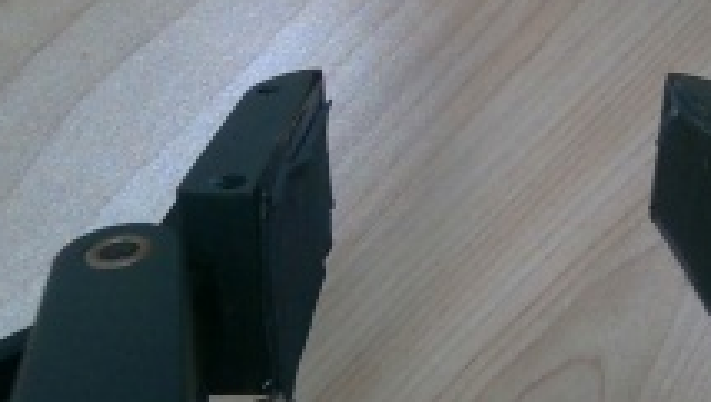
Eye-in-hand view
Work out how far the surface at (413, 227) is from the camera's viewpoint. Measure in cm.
15.5 cm.
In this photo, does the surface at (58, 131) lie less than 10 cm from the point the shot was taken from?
No.
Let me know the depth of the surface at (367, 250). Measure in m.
0.153 m.
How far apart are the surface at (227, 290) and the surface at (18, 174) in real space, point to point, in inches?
3.4 in.
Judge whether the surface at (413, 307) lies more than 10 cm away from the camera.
Yes.
